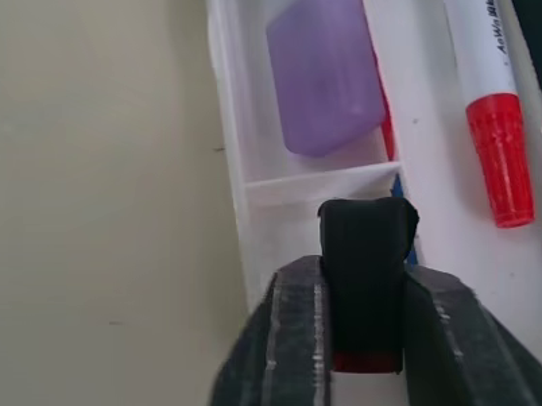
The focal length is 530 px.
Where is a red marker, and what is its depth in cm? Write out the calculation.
Position in the image: (473, 45)
Edge pixels: (457, 63), (507, 54)
Size in the image = sqrt((507 - 457)^2 + (63 - 54)^2) = 51 px
Physical size: about 1.2 cm
Distance = focal length * physical size / size in the image = 530 * 1.2 / 51 = 12.5 cm
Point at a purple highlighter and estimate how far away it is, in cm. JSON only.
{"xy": [322, 72], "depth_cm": 12.2}
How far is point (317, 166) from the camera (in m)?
0.133
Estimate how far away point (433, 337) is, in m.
0.073
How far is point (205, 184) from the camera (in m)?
0.133
